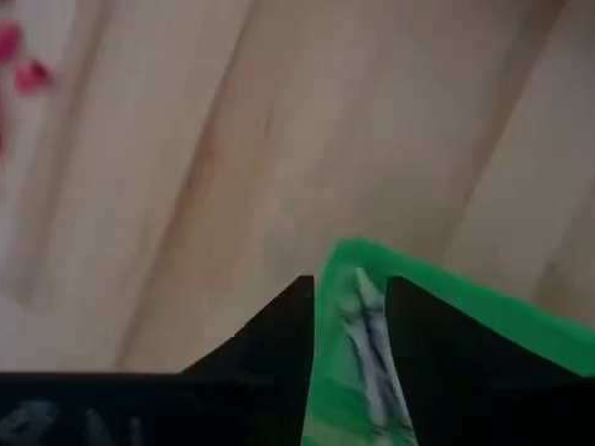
- the surface at (479,301) z-depth: 0.191 meters
- the surface at (431,139) depth: 0.192 meters
- the surface at (329,192) camera range: 0.204 meters
